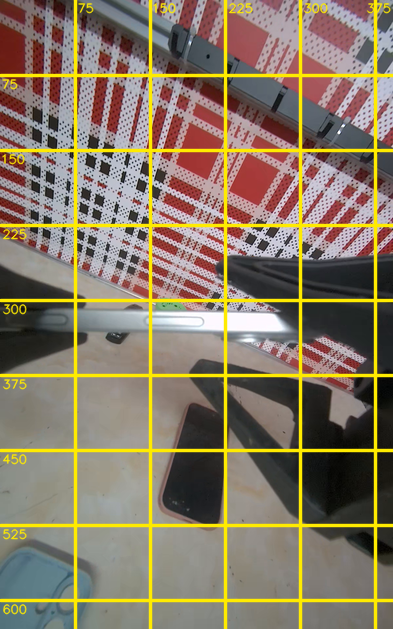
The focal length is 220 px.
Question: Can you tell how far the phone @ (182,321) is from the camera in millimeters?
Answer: 68 mm.

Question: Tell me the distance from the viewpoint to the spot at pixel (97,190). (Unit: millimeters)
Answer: 507 mm.

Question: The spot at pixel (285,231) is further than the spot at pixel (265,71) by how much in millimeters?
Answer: 129 mm.

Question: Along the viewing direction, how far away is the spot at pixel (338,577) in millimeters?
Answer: 268 mm.

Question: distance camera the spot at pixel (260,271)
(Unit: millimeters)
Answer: 82 mm.

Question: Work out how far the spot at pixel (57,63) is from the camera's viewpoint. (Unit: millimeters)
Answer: 398 mm.

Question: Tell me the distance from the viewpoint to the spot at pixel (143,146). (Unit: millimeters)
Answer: 448 mm.

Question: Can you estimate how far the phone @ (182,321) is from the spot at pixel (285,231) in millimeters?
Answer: 502 mm.

